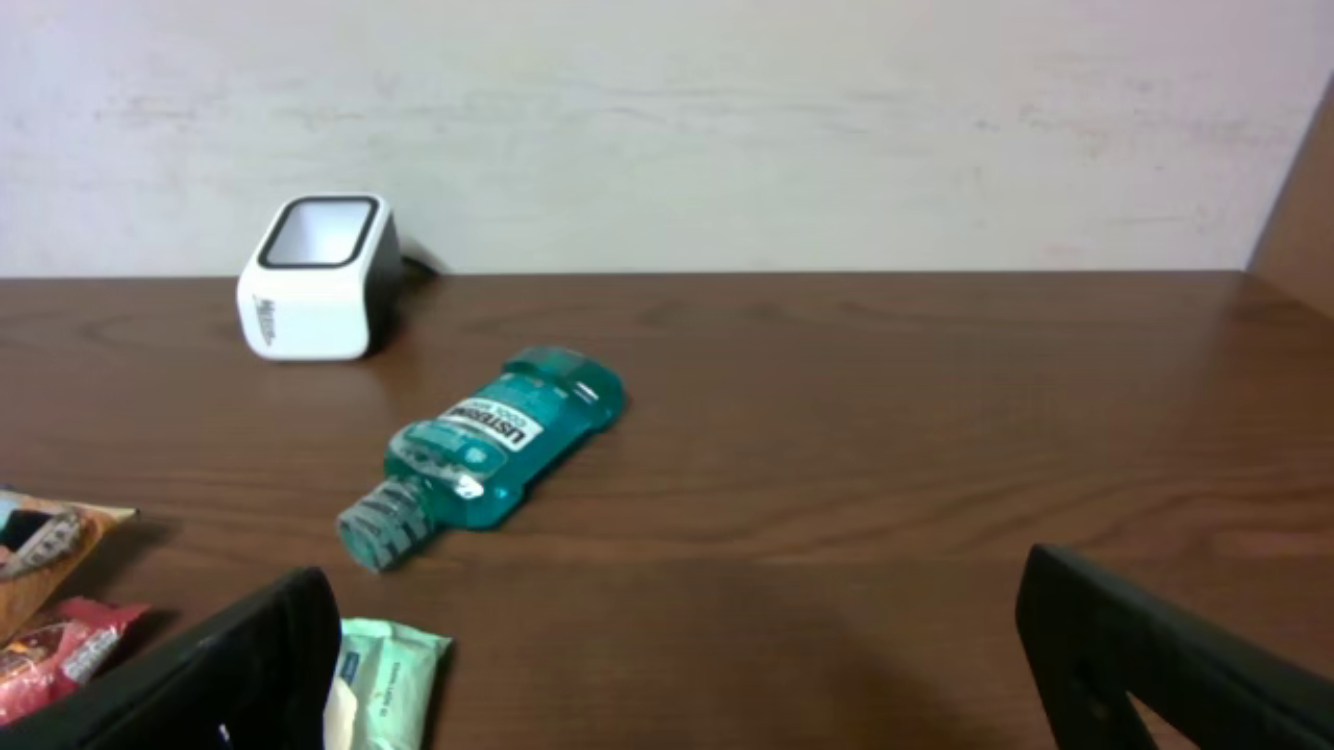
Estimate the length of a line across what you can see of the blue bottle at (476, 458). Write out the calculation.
Real size ≈ 17.8 cm
Endpoints: (344, 544), (612, 371)
Size in pixels = √((612 - 344)² + (544 - 371)²) = 319 px
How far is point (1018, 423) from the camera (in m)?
0.424
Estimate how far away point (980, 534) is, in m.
0.342
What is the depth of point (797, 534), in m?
0.342
